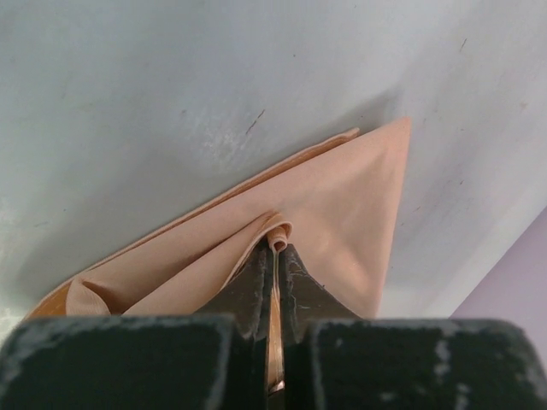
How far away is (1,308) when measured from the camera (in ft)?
0.33

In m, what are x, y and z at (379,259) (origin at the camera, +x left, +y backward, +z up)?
(-0.058, -0.199, -0.030)

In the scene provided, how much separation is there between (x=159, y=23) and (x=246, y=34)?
0.02 metres

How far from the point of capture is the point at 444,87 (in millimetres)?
179

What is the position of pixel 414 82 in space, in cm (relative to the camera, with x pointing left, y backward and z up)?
(-6.2, -15.9, 5.4)

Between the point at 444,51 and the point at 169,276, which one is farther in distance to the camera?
the point at 444,51

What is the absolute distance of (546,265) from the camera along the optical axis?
73.3cm

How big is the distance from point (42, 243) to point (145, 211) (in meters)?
0.03

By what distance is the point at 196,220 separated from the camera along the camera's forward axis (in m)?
0.12

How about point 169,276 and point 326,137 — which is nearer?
point 169,276

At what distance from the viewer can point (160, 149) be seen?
0.333ft

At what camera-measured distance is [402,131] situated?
0.16 metres

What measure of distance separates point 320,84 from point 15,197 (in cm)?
9.4

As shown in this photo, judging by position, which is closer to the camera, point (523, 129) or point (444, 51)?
point (444, 51)

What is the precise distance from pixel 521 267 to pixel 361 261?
2.444 ft

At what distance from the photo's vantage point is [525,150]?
1.146 ft

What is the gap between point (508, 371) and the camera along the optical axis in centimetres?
3.0

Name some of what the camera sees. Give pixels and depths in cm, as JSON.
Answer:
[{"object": "napkin", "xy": [328, 205], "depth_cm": 15.6}]
